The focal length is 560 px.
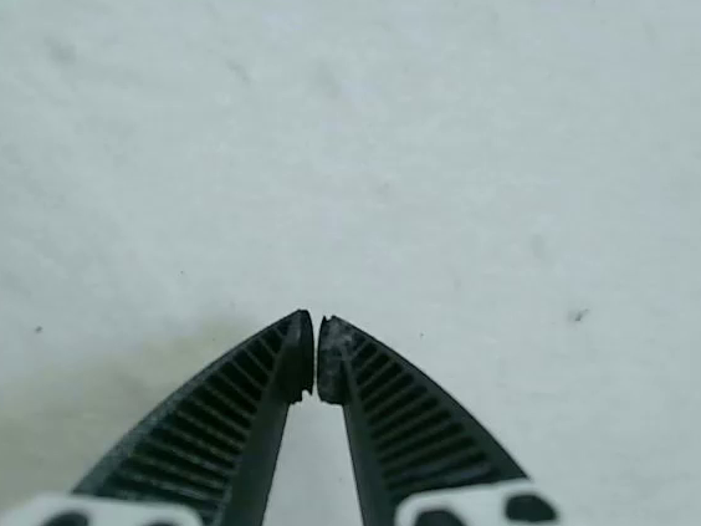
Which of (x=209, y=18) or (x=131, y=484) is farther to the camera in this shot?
(x=209, y=18)

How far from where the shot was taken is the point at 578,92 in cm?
18.5

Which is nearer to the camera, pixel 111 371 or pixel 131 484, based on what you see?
pixel 131 484

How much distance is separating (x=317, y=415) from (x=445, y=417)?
0.205 ft

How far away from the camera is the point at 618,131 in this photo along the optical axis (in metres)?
0.189

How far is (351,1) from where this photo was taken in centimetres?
16.4

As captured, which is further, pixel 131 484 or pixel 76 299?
pixel 76 299

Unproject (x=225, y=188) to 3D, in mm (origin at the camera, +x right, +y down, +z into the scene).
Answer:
(-34, -20, 151)

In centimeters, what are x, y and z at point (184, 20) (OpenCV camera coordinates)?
(-4.5, -6.6, 15.2)

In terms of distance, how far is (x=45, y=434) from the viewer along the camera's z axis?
138mm

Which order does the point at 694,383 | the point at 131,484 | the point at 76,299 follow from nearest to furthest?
the point at 131,484 < the point at 76,299 < the point at 694,383

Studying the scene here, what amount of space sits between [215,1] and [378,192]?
69mm

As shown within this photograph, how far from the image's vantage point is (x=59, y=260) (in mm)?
139

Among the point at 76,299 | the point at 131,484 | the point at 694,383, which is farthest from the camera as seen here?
the point at 694,383

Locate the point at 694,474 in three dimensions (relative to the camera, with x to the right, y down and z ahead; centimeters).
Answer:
(11.3, 7.0, 18.9)

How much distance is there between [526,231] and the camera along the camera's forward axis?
0.177 m

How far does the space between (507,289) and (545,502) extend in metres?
0.098

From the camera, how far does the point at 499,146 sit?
0.576 ft

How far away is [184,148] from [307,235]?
0.040 metres

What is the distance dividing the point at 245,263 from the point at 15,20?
0.085 m

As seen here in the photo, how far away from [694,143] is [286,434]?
16.7cm

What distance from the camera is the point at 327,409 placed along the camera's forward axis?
15.5cm

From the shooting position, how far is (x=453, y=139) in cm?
17.1
